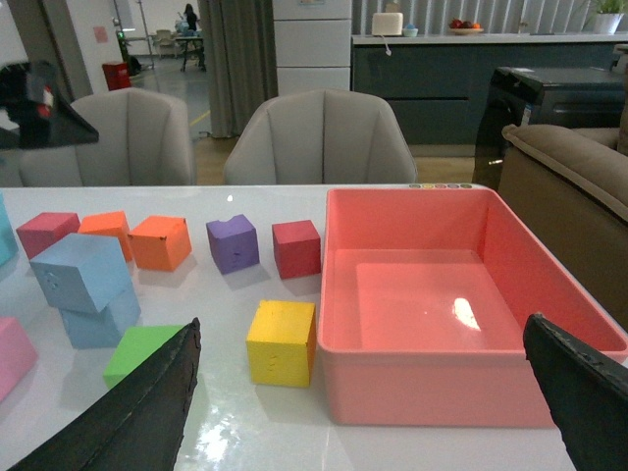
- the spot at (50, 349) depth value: 45.4 centimetres
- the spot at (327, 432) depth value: 36.1 centimetres
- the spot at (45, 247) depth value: 59.6 centimetres
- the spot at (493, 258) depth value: 55.7 centimetres
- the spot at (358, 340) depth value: 45.9 centimetres
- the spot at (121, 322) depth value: 44.8 centimetres
